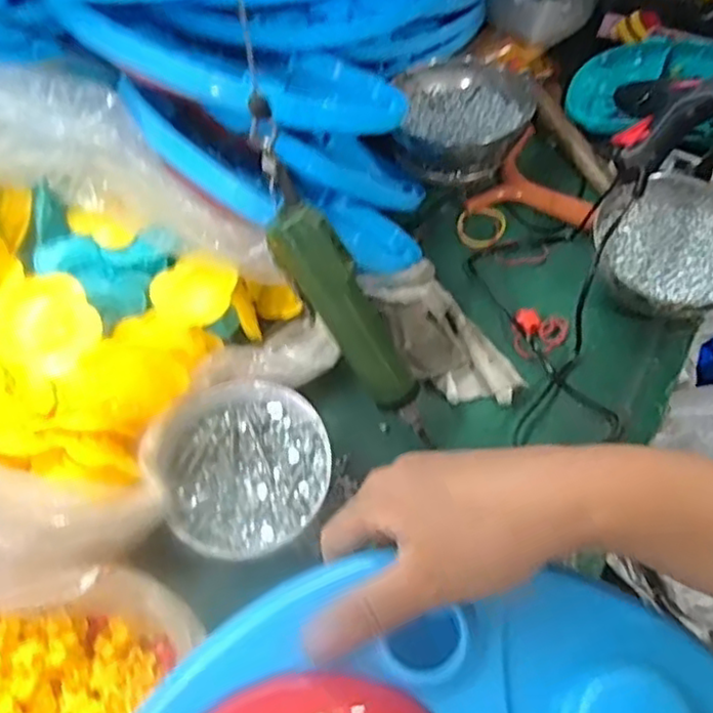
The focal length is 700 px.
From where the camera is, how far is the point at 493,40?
77.0 centimetres

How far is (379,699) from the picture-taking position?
27.8 cm

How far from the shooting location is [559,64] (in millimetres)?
782

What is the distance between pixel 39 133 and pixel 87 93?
0.049 meters

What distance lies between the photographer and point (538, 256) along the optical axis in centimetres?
69.9

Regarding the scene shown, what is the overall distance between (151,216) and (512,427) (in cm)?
36.5

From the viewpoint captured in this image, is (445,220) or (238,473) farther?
(445,220)

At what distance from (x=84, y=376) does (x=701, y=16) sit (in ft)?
2.205

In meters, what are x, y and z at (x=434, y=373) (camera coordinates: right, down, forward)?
(0.072, 0.015, 0.640)

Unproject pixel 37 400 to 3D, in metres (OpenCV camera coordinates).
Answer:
(-0.259, 0.035, 0.568)

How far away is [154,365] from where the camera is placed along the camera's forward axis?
0.566 meters

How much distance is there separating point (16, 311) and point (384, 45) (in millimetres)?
444

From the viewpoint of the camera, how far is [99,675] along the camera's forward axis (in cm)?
52.3

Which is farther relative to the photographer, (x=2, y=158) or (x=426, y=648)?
(x=2, y=158)

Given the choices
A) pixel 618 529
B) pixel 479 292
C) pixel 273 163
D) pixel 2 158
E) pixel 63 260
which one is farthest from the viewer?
pixel 479 292

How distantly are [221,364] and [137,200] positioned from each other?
0.497ft

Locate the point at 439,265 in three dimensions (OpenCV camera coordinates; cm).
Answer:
(8.5, -9.2, 71.2)

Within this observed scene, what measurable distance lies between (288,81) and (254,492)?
0.361m

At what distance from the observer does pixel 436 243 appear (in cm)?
71.5

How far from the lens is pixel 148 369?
0.568 m

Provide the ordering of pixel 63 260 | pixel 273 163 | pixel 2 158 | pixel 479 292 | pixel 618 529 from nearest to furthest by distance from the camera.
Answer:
pixel 618 529 < pixel 273 163 < pixel 2 158 < pixel 63 260 < pixel 479 292

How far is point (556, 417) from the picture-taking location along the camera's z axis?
63.7 centimetres

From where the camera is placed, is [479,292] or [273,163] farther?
[479,292]
